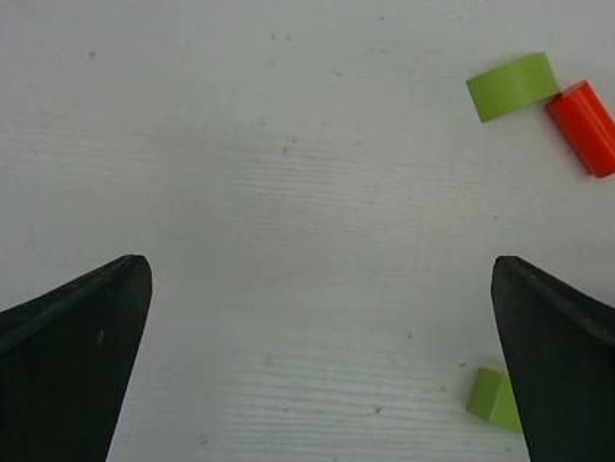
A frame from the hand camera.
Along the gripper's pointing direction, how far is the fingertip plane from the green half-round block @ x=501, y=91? Roughly 16.6 cm
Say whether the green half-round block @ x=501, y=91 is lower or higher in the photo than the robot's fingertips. Higher
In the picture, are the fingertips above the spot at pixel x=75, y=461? Yes
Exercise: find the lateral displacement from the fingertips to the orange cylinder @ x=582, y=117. 13.7 cm to the right
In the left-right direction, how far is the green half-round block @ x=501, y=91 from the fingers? 9.2 cm to the right
